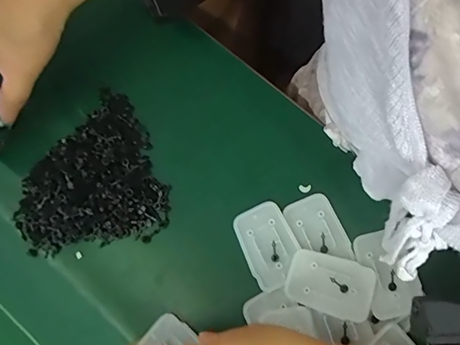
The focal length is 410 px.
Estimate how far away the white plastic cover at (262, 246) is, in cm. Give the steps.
Opposite edges: (245, 211), (282, 285)
True size ~ 7.1 cm
Size in pixels = sqrt((282 - 245)**2 + (285 - 211)**2) = 83 px
Depth = focal length * true size / size in pixels = 410 * 7.1 / 83 = 35.1 cm
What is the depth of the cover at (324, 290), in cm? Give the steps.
Opposite edges: (287, 274), (373, 296)
True size ~ 7.3 cm
Size in pixels = sqrt((373 - 287)**2 + (296 - 274)**2) = 89 px
Depth = focal length * true size / size in pixels = 410 * 7.3 / 89 = 33.6 cm
